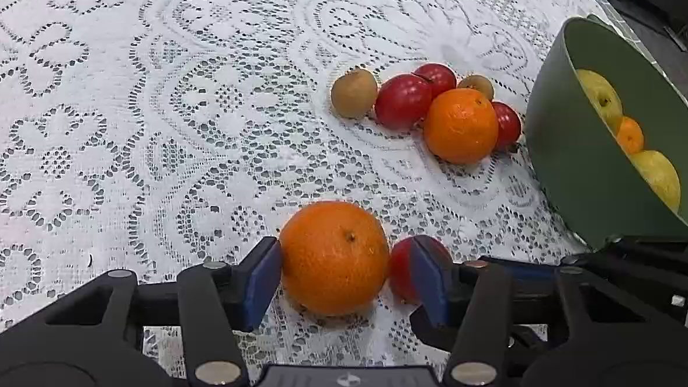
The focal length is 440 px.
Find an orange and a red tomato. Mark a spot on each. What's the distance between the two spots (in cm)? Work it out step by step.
Orange: pixel (337, 254), depth: about 14.8 cm
Red tomato: pixel (405, 99), depth: about 24.5 cm
Gap across the image: about 7.3 cm
Depth gap = 24.5 - 14.8 = 9.7 cm
Total distance = sqrt(gap across the image^2 + depth gap^2) = sqrt(7.3^2 + 9.7^2) = 12.1 cm
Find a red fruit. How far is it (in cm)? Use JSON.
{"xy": [508, 123], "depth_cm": 26.8}
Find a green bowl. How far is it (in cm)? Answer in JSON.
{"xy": [586, 175], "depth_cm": 22.2}
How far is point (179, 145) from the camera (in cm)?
19.9
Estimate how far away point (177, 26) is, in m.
0.244
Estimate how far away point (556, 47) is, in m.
0.250
